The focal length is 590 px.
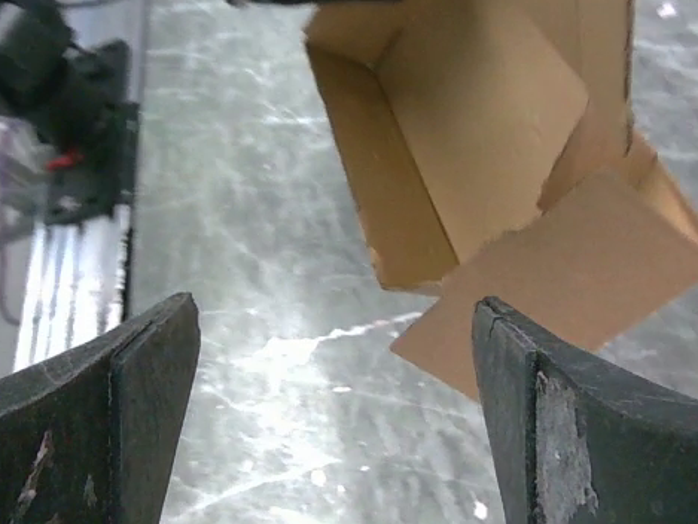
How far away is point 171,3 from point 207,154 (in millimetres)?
211

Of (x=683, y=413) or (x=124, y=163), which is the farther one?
(x=124, y=163)

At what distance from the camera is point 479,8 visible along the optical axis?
0.278 m

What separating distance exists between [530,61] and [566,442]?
198 millimetres

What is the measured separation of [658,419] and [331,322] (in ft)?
1.061

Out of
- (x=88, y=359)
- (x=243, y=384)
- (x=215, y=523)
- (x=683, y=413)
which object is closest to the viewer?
(x=683, y=413)

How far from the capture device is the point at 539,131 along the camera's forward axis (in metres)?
0.231

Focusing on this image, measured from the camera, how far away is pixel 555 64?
0.754 feet

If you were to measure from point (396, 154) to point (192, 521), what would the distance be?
0.252 m

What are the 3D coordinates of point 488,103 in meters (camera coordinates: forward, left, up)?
(0.259, -0.063, 0.071)

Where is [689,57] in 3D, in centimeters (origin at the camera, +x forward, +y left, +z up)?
(38.6, -23.3, 14.0)

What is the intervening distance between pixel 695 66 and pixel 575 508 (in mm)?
399

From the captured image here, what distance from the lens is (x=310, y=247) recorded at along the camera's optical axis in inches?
16.36

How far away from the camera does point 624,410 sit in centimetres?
7.3

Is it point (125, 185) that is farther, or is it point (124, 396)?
point (125, 185)

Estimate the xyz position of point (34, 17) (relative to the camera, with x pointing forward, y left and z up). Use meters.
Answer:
(0.419, 0.229, 0.178)

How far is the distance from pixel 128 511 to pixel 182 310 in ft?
0.164

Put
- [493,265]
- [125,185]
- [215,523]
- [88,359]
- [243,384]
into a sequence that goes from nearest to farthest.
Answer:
[88,359] < [493,265] < [215,523] < [243,384] < [125,185]

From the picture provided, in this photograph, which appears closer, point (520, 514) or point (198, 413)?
point (520, 514)

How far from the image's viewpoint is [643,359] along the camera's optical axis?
321 millimetres

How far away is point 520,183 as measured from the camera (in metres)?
0.235

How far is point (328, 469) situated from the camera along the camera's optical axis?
1.146ft

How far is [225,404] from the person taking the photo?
1.267 feet
